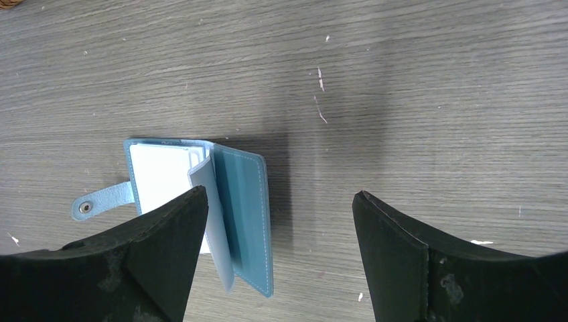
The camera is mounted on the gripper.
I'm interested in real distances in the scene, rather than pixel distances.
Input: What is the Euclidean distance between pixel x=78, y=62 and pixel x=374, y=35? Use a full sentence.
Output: The estimated distance from pixel x=374, y=35 to pixel x=78, y=62 is 9.9 inches.
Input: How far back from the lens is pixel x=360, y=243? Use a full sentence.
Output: The camera is separated from pixel x=360, y=243 by 5.3 inches.
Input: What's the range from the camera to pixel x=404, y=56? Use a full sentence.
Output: Pixel x=404, y=56 has a depth from the camera of 6.9 inches.
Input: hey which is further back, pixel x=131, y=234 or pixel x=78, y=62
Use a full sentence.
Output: Between pixel x=131, y=234 and pixel x=78, y=62, the object deeper in the scene is pixel x=78, y=62.
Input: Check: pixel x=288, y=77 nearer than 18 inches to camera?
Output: Yes
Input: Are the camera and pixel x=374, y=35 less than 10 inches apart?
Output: Yes
